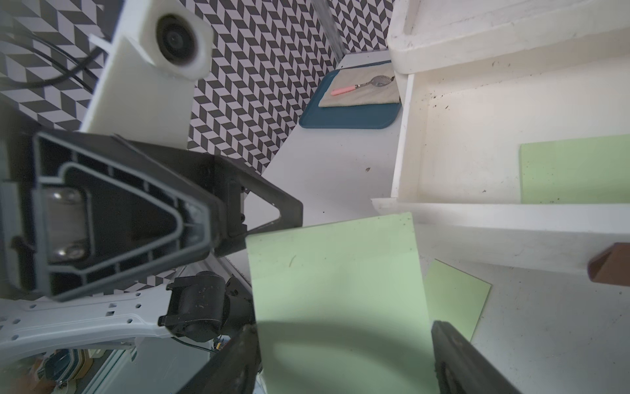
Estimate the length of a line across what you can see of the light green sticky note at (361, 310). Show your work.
True size ≈ 7.1 cm
Edges: (257, 324), (426, 302)
Size in pixels = √((426 - 257)² + (324 - 302)²) = 170 px
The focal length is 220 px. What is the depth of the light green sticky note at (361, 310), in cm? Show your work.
Distance from the camera = focal length × true size / size in pixels = 220 × 7.1 / 170 = 9.2 cm
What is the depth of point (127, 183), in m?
0.09
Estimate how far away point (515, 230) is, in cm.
11.4
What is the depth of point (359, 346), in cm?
9.0
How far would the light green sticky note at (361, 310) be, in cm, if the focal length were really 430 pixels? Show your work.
Distance from the camera = focal length × true size / size in pixels = 430 × 7.1 / 170 = 18.0 cm
